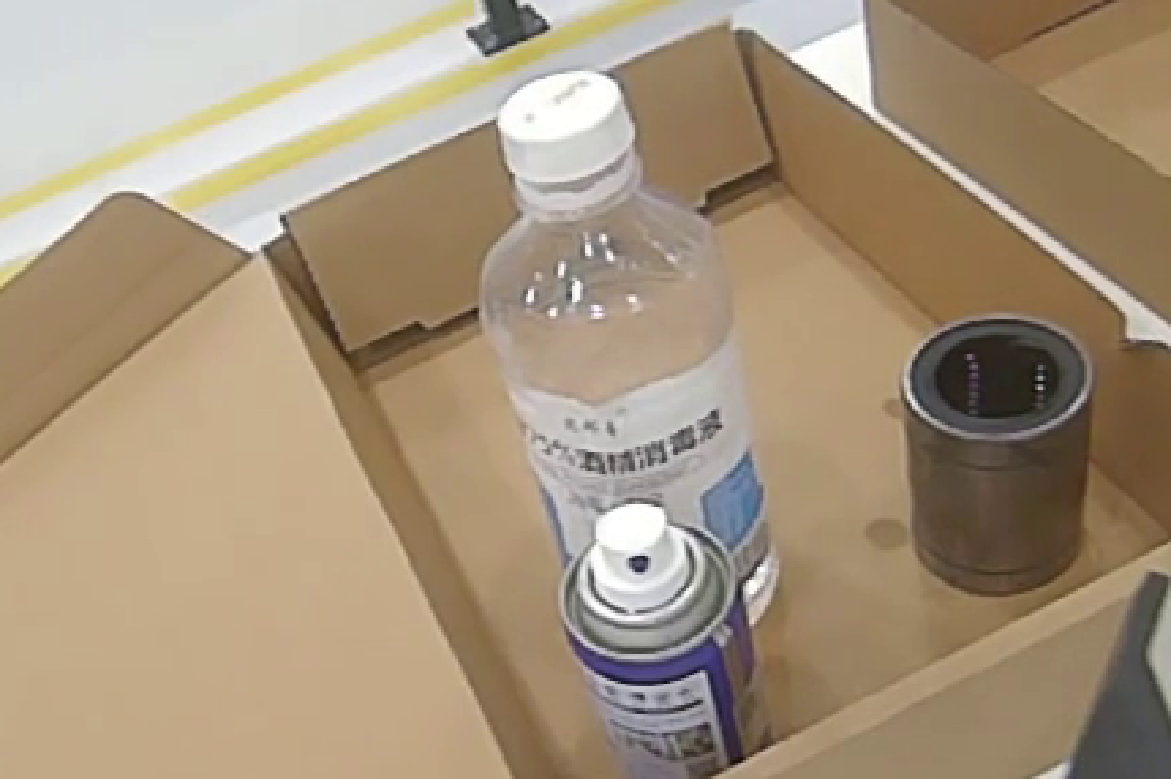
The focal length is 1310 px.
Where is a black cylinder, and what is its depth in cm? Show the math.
Position in the image: (995, 450)
Opposite edges: (996, 314), (996, 595)
Apparent size = 595 - 314 = 281 px
Actual size ≈ 8.3 cm
Depth = focal length · actual size / apparent size = 1310 · 8.3 / 281 = 38.7 cm
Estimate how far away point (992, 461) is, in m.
0.35
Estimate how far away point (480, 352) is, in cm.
54.1
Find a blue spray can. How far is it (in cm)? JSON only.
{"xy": [660, 652], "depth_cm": 30.4}
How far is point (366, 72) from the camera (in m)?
2.45
